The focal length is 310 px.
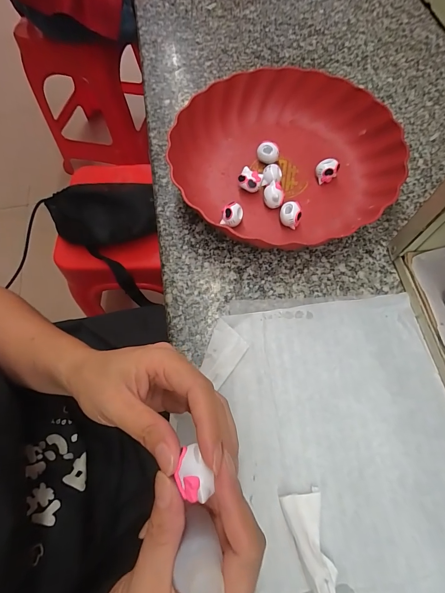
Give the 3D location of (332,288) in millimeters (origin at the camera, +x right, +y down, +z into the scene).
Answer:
(110, -8, 312)

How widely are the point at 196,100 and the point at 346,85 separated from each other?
0.571 feet

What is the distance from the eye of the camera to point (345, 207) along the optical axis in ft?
1.13

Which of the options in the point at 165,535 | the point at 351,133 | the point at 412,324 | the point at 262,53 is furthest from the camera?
the point at 262,53

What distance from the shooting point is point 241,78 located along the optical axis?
380 millimetres

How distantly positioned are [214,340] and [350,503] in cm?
16.5

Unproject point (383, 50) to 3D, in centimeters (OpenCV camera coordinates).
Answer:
(23.4, -35.9, 46.5)

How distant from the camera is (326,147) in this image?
38.8 cm

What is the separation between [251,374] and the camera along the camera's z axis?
275 millimetres

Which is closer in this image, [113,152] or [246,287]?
[246,287]

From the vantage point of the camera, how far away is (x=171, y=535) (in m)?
0.14

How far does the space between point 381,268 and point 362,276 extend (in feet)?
0.07

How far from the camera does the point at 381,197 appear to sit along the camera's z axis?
1.050 ft

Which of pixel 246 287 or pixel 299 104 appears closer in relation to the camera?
pixel 246 287

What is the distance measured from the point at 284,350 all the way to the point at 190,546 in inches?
6.73

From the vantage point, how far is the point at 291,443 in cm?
25.2

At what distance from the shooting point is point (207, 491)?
145mm

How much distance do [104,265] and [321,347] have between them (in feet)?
1.64

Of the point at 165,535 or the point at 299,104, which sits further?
the point at 299,104

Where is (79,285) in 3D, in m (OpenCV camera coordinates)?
(-0.321, -0.024, 0.686)

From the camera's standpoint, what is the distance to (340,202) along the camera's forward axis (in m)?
0.35

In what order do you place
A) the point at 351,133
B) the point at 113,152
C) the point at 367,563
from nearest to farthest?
the point at 367,563 → the point at 351,133 → the point at 113,152

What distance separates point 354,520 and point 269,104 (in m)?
0.45
